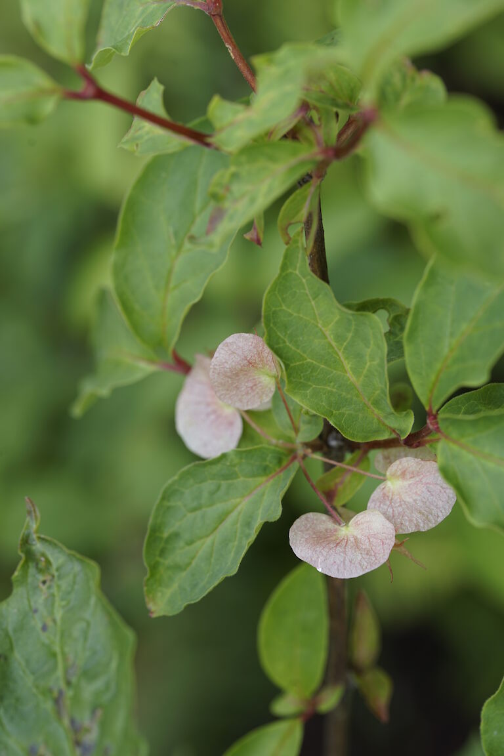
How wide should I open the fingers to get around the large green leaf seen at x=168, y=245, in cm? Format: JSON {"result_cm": 2.8}
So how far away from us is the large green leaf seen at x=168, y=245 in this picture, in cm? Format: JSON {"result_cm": 29.1}
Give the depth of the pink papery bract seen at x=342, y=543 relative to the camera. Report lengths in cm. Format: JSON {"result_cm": 25.5}
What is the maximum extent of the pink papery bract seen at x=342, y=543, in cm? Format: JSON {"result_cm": 2.3}
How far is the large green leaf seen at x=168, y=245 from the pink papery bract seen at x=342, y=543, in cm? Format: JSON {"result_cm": 9.0}
